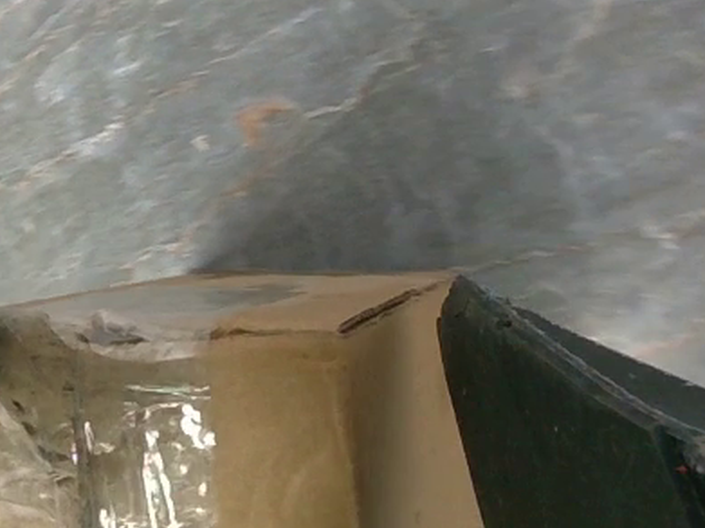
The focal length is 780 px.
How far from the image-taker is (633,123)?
0.23 m

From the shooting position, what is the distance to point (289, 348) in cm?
11.9

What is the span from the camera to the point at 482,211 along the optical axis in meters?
0.24

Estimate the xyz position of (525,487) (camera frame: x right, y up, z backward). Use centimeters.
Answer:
(2.3, -3.1, -11.6)

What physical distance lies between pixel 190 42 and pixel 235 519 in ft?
0.58

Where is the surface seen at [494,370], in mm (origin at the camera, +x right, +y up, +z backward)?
(21, -16, -126)

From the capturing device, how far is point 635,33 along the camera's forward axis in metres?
0.23

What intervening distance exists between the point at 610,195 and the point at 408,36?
75mm

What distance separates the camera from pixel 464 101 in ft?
0.79

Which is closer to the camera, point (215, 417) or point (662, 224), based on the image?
point (215, 417)

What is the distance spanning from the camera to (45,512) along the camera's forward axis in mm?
134

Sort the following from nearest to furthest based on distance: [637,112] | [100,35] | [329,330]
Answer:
[329,330], [637,112], [100,35]

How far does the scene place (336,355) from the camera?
0.12 metres

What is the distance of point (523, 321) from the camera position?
121mm

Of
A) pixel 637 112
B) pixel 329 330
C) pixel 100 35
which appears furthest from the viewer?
pixel 100 35

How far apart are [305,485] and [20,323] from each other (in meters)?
0.06

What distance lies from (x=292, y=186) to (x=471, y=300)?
12.5 cm

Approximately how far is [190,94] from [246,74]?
0.02m

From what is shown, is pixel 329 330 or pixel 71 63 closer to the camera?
pixel 329 330

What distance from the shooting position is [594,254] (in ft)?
0.78

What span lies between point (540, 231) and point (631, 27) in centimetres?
6.3

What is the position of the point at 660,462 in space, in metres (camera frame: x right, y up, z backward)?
(0.029, -0.019, -0.082)
